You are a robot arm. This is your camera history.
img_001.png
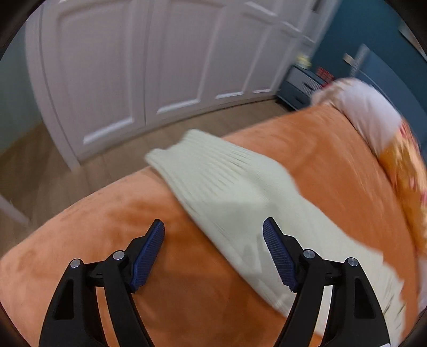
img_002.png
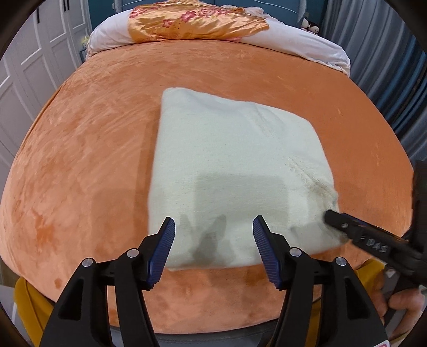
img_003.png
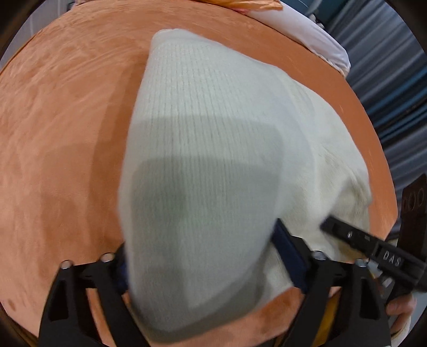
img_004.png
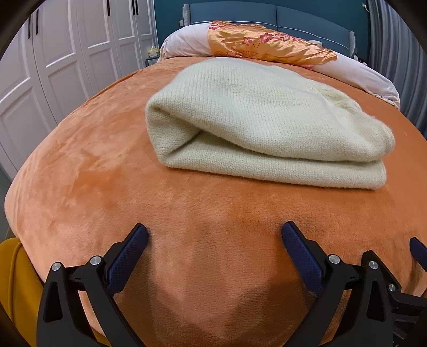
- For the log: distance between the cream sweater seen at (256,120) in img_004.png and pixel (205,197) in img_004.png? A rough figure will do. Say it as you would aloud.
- seventy-two millimetres
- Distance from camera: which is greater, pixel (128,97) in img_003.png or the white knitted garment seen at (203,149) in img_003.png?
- pixel (128,97) in img_003.png
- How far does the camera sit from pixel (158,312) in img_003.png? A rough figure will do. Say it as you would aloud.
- sixty-four millimetres
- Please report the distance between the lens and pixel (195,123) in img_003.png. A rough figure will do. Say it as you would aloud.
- seventy-four millimetres
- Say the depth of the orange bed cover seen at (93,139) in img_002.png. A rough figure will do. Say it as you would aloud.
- two hundred sixty-nine millimetres
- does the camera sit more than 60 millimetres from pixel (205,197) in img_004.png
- yes
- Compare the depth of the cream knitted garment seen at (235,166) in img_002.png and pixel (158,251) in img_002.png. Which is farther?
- the cream knitted garment seen at (235,166) in img_002.png
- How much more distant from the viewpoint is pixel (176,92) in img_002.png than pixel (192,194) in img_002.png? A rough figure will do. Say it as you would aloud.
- seventy-eight millimetres
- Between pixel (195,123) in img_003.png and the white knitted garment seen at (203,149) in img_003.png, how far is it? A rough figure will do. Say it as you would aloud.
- thirteen millimetres
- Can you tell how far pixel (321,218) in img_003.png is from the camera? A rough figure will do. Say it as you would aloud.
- one hundred thirty-three millimetres
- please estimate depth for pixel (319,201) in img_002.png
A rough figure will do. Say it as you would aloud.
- one hundred seventy-nine millimetres
